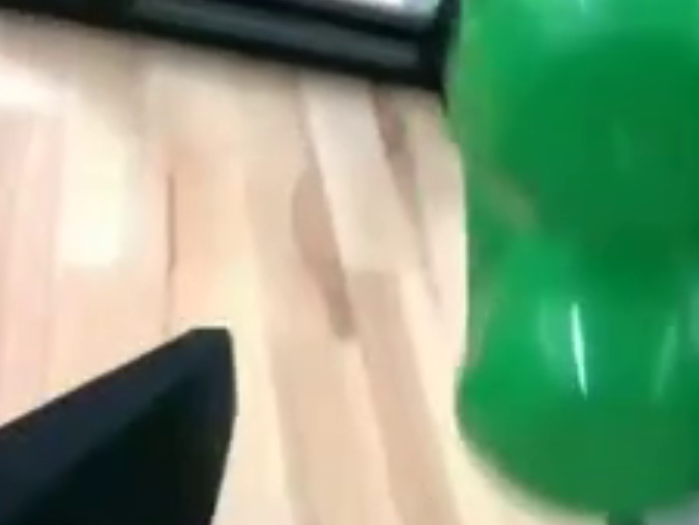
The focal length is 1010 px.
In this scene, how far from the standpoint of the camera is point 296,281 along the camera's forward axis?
494 millimetres

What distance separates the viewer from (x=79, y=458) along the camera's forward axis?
0.080 metres

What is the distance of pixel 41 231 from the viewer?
46.9 centimetres

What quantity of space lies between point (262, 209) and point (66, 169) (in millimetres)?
95

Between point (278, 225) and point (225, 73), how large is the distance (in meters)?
0.130

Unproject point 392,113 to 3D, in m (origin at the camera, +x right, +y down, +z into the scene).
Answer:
(0.029, -0.094, 0.629)

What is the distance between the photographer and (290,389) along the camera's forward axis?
44.4cm

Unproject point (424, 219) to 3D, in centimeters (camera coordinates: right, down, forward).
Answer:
(4.3, -2.4, 56.0)

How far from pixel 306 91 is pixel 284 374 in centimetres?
22.6

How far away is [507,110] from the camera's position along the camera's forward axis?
79mm

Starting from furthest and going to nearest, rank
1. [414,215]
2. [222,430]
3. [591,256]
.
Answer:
[414,215] → [222,430] → [591,256]

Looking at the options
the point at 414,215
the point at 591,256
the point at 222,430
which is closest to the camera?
the point at 591,256

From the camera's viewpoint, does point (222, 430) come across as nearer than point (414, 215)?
Yes

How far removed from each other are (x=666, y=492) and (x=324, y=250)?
1.415ft

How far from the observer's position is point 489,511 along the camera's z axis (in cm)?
42.7

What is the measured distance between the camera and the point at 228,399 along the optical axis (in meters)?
0.111

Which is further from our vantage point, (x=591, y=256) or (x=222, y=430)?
(x=222, y=430)

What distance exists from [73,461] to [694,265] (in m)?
0.052

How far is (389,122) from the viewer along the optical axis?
0.622 meters

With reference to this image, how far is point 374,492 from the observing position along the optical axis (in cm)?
41.8

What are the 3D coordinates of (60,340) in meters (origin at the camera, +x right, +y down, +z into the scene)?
(-0.114, 0.030, 0.429)
